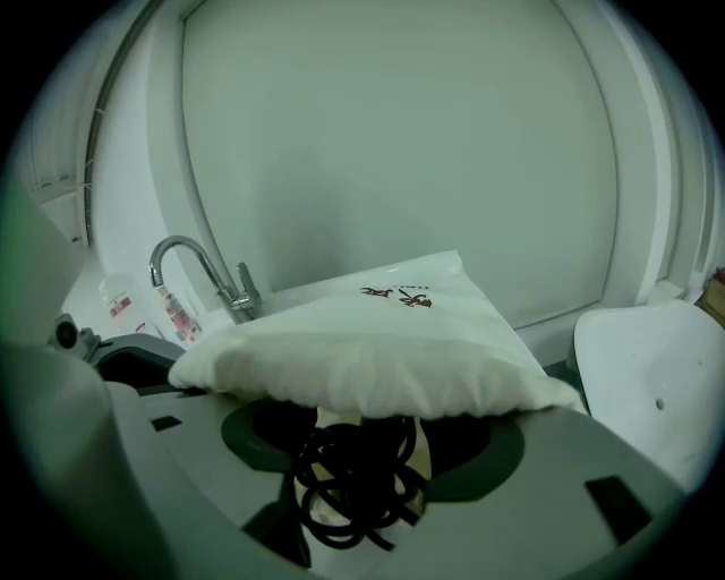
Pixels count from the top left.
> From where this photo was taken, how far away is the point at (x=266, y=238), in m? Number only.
0.493
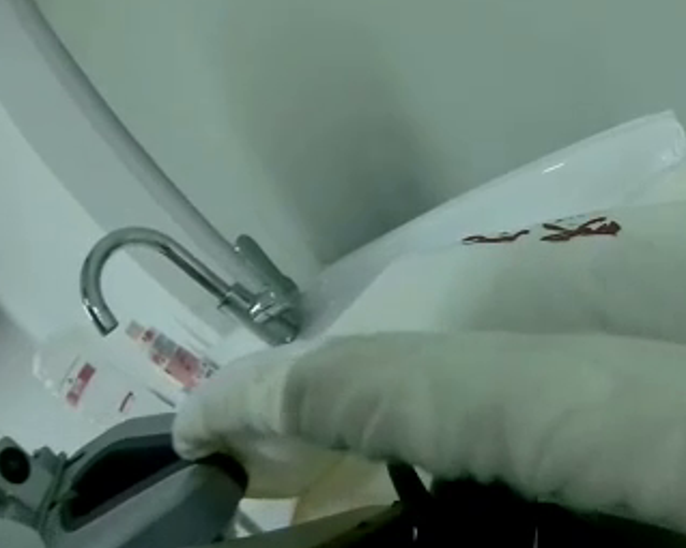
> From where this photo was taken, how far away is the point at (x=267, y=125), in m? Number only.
0.523
